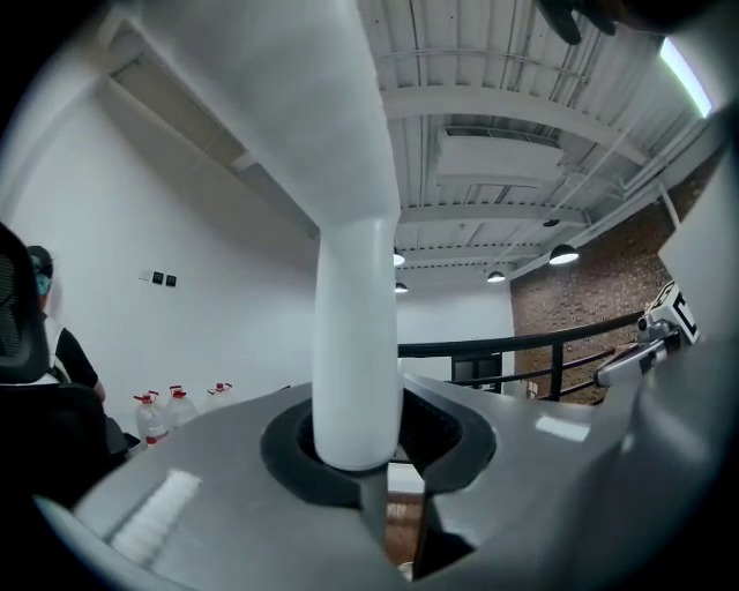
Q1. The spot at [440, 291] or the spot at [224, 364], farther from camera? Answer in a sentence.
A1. Out of the spot at [440, 291] and the spot at [224, 364], the one further from the camera is the spot at [440, 291].

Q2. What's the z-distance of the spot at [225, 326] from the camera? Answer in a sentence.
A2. The range from the camera to the spot at [225, 326] is 4.8 ft.

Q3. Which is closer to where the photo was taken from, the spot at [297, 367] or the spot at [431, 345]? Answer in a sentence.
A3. Between the spot at [297, 367] and the spot at [431, 345], the one more in the foreground is the spot at [431, 345].

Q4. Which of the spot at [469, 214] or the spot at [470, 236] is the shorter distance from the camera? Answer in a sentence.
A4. The spot at [469, 214] and the spot at [470, 236] differ in depth, and the closer of them is the spot at [469, 214].

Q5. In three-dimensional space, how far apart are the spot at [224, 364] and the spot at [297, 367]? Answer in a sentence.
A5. The distance of the spot at [224, 364] from the spot at [297, 367] is about 4.3 ft.

